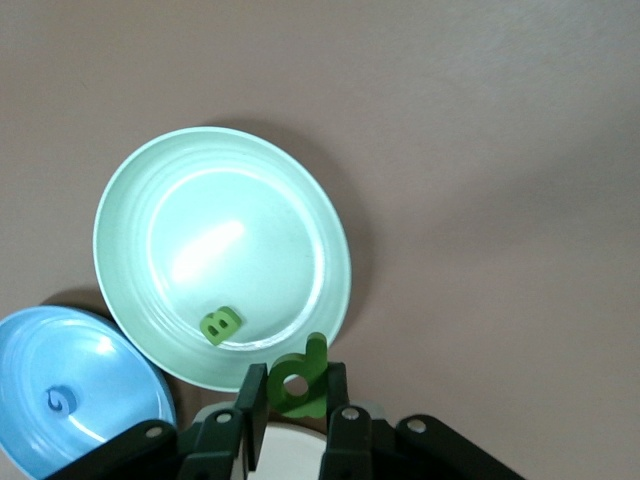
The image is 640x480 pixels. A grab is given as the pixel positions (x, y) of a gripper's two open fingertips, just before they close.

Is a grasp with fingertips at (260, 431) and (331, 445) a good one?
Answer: Yes

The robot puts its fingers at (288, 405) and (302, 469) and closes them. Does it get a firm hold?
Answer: No

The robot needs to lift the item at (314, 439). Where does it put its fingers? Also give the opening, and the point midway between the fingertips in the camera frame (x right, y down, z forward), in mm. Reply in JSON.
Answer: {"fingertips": [[249, 427], [344, 440]], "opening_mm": 81, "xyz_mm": [-22, 160, 320]}

